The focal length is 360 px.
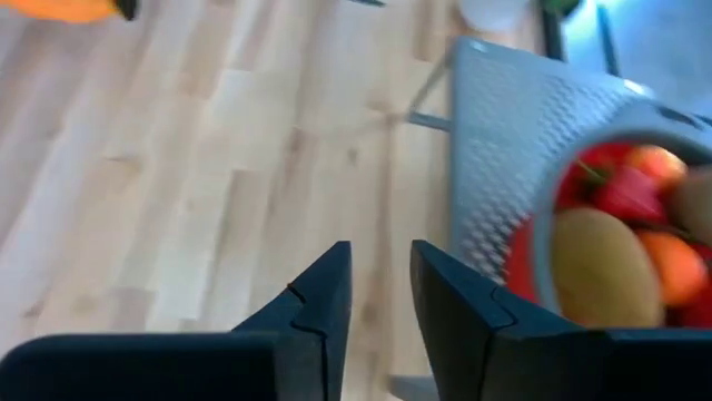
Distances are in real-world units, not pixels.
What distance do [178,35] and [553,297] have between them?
1.534 feet

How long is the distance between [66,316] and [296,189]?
23.5 cm

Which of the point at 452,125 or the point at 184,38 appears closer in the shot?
the point at 452,125

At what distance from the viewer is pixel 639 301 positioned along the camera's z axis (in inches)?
6.96

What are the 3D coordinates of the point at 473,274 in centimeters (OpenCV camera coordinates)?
(2.7, 1.7, 8.1)

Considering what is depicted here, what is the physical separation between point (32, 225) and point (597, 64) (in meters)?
2.231

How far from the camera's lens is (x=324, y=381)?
0.063m

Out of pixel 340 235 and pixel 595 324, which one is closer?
pixel 595 324

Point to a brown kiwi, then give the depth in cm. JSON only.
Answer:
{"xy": [601, 273], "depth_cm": 17.9}

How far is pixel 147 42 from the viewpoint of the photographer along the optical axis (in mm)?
418

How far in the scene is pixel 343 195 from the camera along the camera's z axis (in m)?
0.405

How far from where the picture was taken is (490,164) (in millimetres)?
295

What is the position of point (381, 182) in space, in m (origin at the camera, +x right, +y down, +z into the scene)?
(0.031, -0.019, 0.420)

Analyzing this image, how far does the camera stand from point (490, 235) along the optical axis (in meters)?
0.274

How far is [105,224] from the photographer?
0.344m

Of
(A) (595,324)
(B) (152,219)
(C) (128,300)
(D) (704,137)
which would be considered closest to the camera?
(A) (595,324)

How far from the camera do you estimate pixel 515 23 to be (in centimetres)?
55.9
